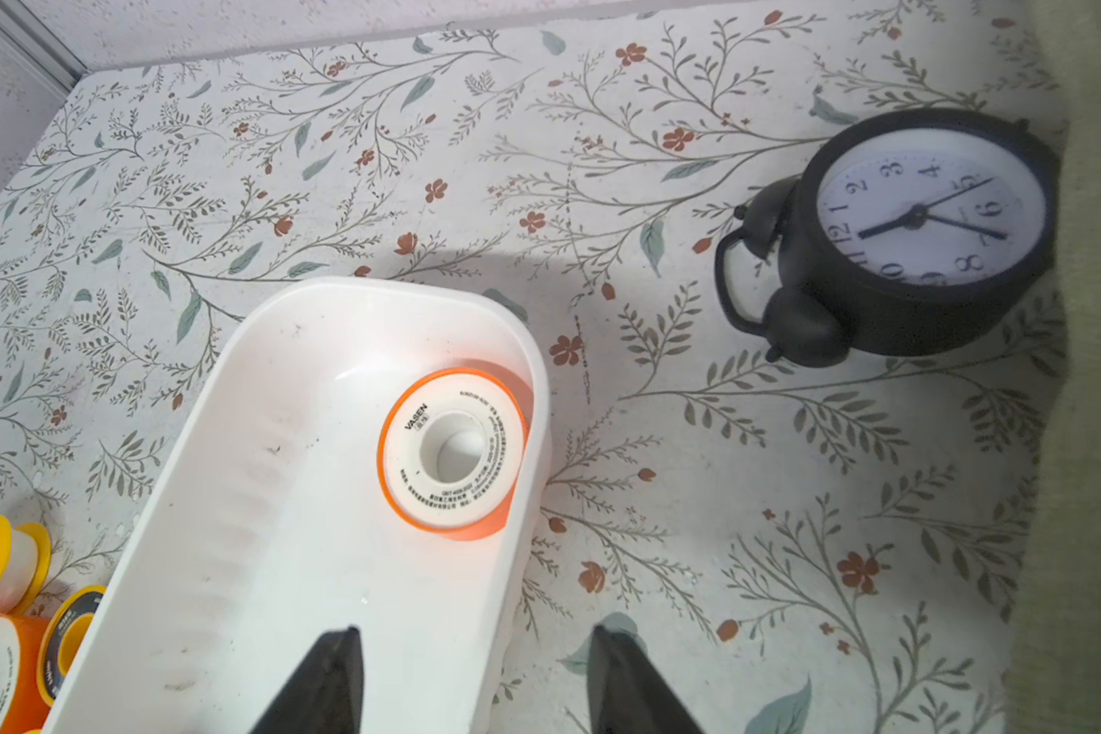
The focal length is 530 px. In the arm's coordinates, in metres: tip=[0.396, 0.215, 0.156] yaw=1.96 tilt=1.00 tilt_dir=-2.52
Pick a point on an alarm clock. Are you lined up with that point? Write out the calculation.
Alarm clock: at (910, 224)
Spot straight below the gripper: (594, 671)
Error right in the image ≈ 0.144 m
Error up in the image ≈ 0.147 m
Image right, in the arm's axes = (cos(yaw), sin(yaw)) = (cos(1.96), sin(1.96)) = (-0.379, 0.925)
Image up, in the arm's axes = (-sin(yaw), cos(yaw)) = (-0.925, -0.379)
Move = error right · image right + error up · image up = 0.144 · (-0.379, 0.925) + 0.147 · (-0.925, -0.379) = (-0.191, 0.077) m
Goal = tip + move = (0.396, 0.215) + (-0.191, 0.077) = (0.205, 0.292) m
Distance to move = √((-0.191)² + 0.077²) = 0.206 m
Lined up (within 0.02 m)? 0.206 ≥ 0.02, so no
